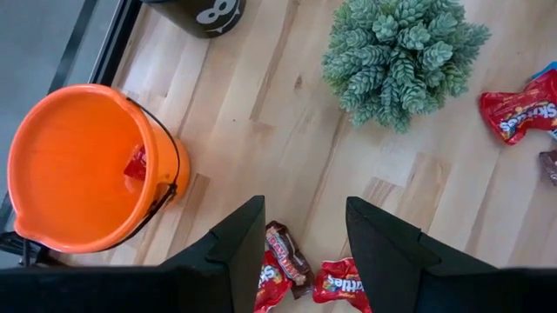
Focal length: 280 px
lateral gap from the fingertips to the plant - 93 millimeters right
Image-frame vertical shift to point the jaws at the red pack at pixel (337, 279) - down
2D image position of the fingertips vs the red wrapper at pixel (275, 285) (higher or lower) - higher
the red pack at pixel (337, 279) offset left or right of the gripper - 56 millimeters right
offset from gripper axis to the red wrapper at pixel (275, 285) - 18 millimeters left / 206 millimeters down
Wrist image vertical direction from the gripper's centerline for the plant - up
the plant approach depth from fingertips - 158 millimeters
